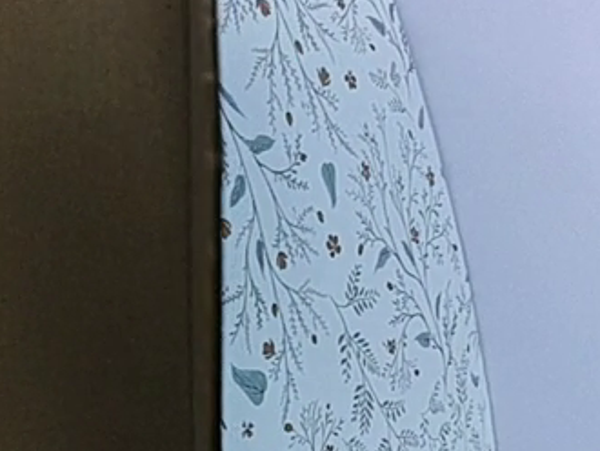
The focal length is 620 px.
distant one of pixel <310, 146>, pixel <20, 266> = pixel <310, 146>
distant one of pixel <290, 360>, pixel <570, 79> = pixel <570, 79>
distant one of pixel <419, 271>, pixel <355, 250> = pixel <419, 271>
